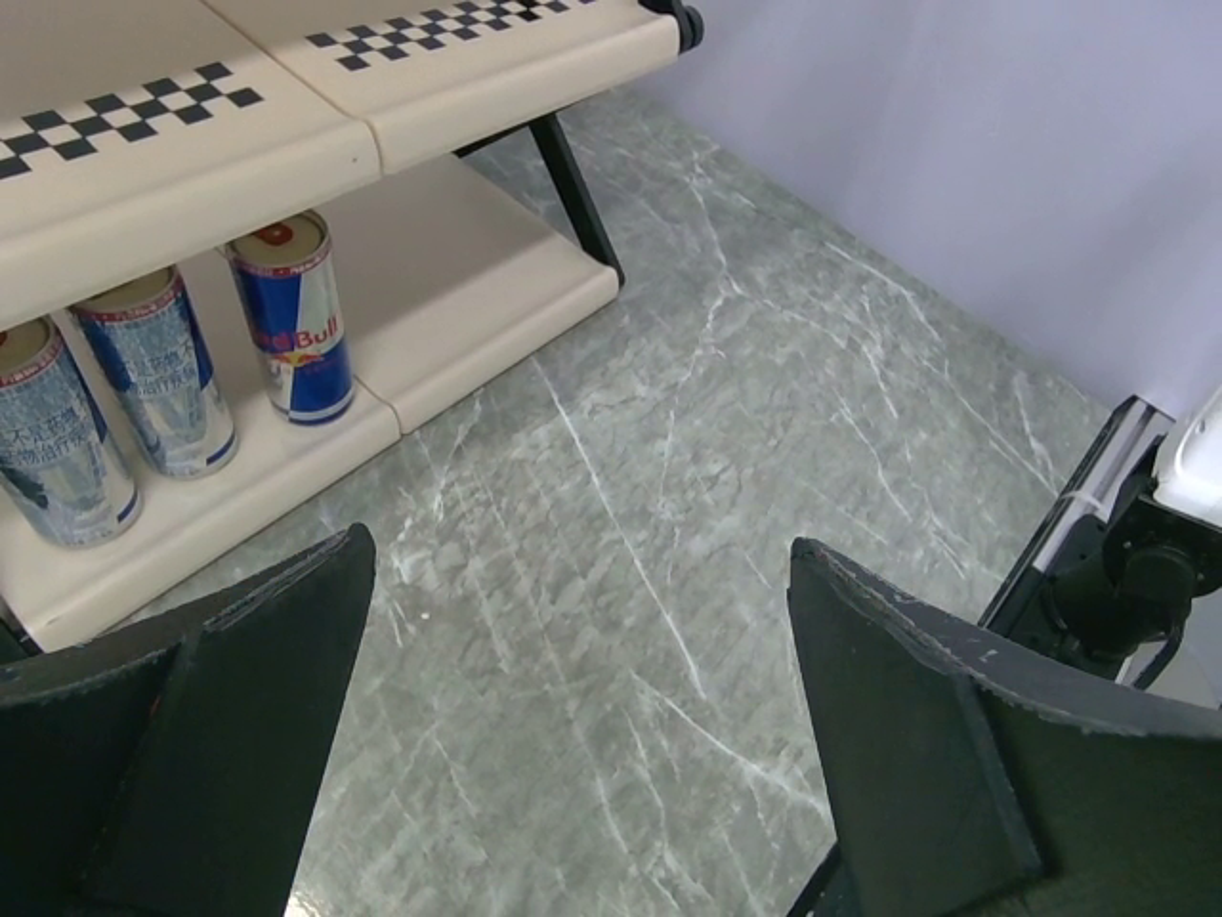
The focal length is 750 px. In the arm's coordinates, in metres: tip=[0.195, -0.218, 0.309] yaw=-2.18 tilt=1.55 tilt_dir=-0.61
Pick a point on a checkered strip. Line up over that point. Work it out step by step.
Checkered strip: at (128, 115)
Going straight down, the gripper lands at: (479, 854)
Error right in the image ≈ -0.190 m
Error up in the image ≈ 0.226 m
Image right, in the arm's axes = (cos(yaw), sin(yaw)) = (cos(-2.18), sin(-2.18)) = (-0.572, -0.820)
Image up, in the arm's axes = (-sin(yaw), cos(yaw)) = (0.820, -0.572)
Move = error right * image right + error up * image up = -0.190 * (-0.572, -0.820) + 0.226 * (0.820, -0.572) = (0.294, 0.027) m
New position = tip + move = (0.195, -0.218) + (0.294, 0.027) = (0.489, -0.191) m
Distance to move = sqrt(0.294^2 + 0.027^2) = 0.295 m
Lined up before the move (within 0.02 m)? 0.295 >= 0.02, so no
